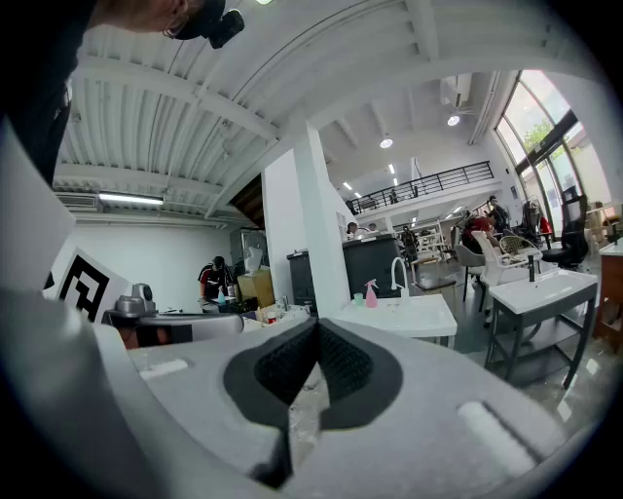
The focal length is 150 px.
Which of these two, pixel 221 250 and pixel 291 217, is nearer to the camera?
pixel 291 217

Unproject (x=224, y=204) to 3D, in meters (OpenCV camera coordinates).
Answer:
(-1.940, -0.919, 2.850)

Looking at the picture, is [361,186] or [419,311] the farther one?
[361,186]

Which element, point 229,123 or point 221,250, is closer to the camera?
point 229,123

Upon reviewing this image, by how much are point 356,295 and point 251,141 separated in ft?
7.55

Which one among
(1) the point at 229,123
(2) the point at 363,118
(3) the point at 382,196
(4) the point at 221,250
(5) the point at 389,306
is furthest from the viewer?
(3) the point at 382,196

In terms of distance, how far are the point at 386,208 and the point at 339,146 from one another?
338.5 centimetres

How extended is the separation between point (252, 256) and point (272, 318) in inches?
70.17

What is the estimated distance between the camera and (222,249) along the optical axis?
3.88 meters

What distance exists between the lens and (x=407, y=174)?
5599mm

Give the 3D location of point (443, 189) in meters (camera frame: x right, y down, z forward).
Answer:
(5.151, -2.263, 4.518)

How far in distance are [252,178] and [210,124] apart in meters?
1.05

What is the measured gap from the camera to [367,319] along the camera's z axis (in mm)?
855

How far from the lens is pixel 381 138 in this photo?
5023mm

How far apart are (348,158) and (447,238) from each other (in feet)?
18.20

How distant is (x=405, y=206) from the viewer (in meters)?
5.15

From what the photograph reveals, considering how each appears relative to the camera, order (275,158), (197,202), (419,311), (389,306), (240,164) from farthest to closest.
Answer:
(197,202)
(240,164)
(275,158)
(389,306)
(419,311)

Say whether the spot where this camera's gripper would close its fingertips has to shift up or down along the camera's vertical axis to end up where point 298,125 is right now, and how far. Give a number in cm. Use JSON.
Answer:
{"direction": "up", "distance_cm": 136.1}

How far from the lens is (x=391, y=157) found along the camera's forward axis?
522.1cm

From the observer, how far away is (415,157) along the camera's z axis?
4.83 m

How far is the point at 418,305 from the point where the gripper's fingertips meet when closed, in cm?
107.6

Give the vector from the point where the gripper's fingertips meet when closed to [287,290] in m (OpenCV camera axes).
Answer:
(-0.343, 0.543, 1.805)

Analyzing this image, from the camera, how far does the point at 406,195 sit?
17.191 ft

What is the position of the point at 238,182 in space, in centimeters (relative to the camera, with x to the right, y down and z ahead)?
(-127.6, -108.8, 224.4)

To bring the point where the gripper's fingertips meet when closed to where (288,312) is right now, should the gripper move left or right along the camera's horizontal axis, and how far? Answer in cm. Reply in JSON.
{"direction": "left", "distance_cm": 22.6}

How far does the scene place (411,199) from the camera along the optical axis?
5115 mm

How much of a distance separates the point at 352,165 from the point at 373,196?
1.70 m
